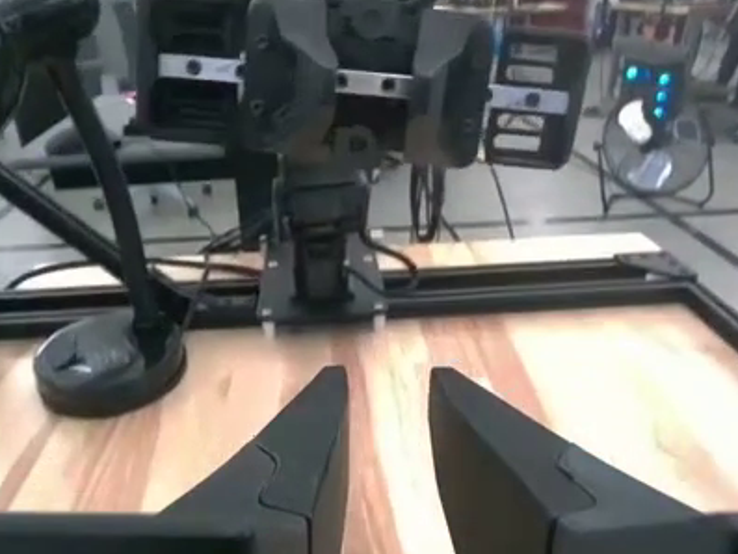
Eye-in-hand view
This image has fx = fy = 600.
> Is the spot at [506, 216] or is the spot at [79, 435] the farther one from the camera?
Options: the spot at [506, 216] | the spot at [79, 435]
the spot at [506, 216]
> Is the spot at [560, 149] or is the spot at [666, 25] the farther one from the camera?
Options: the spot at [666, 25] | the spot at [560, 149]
the spot at [666, 25]
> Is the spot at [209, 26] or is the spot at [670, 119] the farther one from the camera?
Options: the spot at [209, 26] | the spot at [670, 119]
the spot at [670, 119]
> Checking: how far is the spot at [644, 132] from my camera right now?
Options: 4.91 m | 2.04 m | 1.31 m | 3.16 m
3.16 m
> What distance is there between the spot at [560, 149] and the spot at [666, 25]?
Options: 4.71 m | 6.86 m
4.71 m
